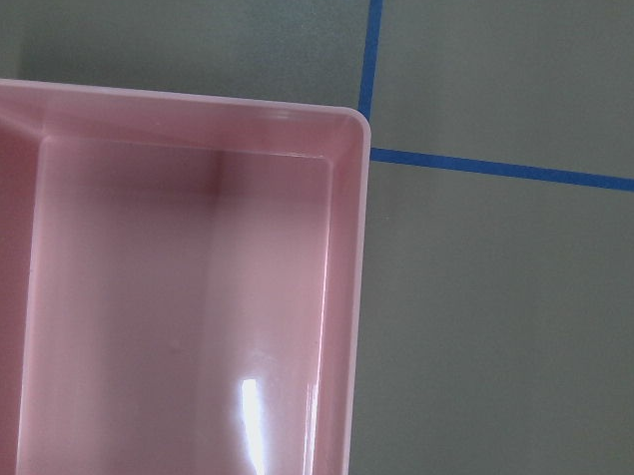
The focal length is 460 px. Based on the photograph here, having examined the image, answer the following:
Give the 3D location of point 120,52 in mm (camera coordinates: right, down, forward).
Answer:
(-150, -141, 351)

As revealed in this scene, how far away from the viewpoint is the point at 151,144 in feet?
1.145

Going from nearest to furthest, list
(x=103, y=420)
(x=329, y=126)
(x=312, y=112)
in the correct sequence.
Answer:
(x=312, y=112)
(x=329, y=126)
(x=103, y=420)

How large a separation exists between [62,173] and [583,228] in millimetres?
410

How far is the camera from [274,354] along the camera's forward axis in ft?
1.165

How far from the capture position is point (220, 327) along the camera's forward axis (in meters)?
0.352

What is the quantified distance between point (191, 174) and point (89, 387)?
17.7cm

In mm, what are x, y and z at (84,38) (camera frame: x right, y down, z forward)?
(-177, -151, 350)

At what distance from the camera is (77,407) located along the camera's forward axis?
0.346 m

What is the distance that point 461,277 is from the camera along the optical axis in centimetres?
36.7

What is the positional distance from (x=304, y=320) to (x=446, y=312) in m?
0.113

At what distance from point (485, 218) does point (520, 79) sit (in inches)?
4.56

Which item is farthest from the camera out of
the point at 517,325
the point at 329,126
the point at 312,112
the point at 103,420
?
the point at 517,325

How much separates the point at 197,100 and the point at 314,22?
0.504ft

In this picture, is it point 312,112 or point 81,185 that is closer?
point 312,112

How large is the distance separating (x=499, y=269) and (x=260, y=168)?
206 millimetres

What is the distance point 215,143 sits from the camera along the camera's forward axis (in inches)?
13.33

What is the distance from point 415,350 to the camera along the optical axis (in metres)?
0.365

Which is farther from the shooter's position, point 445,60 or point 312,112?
point 445,60

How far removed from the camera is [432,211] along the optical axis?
1.200ft

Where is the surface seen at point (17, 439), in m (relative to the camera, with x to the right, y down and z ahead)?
(-0.222, 0.150, 0.342)

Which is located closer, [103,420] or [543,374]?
[103,420]

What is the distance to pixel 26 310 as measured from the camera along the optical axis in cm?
34.3
